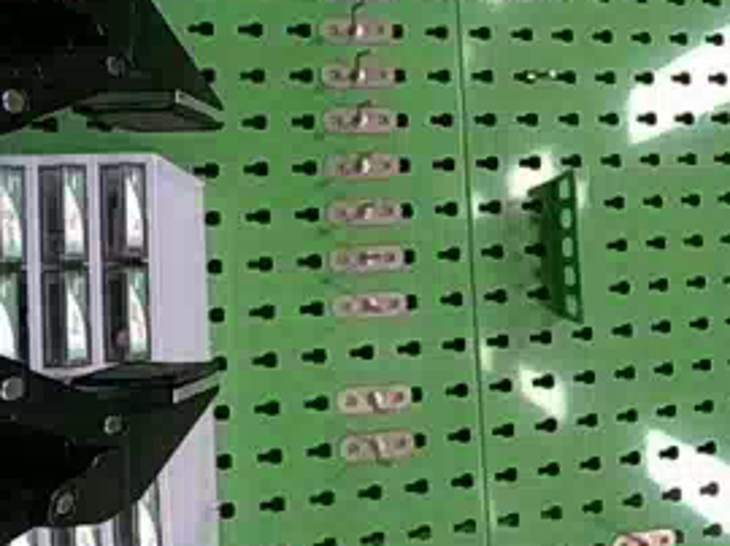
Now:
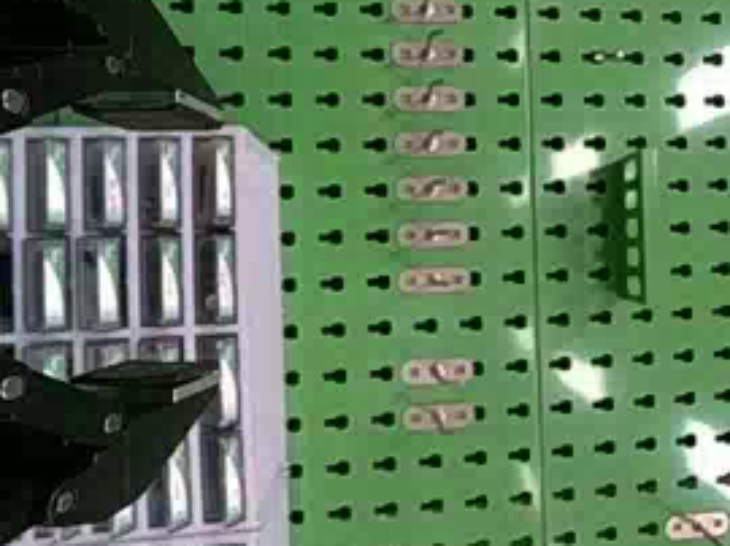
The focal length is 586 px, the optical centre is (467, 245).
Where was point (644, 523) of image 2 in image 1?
[591, 544]
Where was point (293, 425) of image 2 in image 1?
[223, 463]
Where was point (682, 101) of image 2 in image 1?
[615, 119]
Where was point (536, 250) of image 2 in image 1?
[473, 271]
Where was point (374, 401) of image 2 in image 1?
[309, 433]
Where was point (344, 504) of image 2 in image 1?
[279, 542]
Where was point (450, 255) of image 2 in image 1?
[385, 279]
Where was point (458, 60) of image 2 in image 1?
[390, 82]
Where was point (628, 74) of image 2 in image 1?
[561, 93]
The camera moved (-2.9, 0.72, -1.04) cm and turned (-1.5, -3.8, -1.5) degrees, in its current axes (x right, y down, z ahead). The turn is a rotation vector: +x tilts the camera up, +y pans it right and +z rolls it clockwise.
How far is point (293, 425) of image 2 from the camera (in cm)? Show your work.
Same point in image 1: (223, 463)
Lens distortion: small
Corrected for the turn = (223, 463) rotated by (1.5, 3.8, 1.5) degrees = (264, 435)
Disparity in x = 264 - 293 = -29 px
Pixels from centre = 264 - 467 = -203 px
Depth = (focal length * move right - pixels from centre * move ahead) / disparity = (586 * (-2.9) - (-203) * (-1.04)) / (-29) = (-1699.4 - 211.12) / (-29) = -1910.52 / (-29) = 65.9 cm
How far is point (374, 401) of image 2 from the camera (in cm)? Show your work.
Same point in image 1: (309, 433)
Lens distortion: small
Corrected for the turn = (309, 433) rotated by (1.5, 3.8, 1.5) degrees = (347, 410)
Disparity in x = 347 - 374 = -27 px
Pixels from centre = 347 - 467 = -120 px
Depth = (focal length * move right - pixels from centre * move ahead) / disparity = (586 * (-2.9) - (-120) * (-1.04)) / (-27) = (-1699.4 - 124.8) / (-27) = -1824.2 / (-27) = 67.6 cm
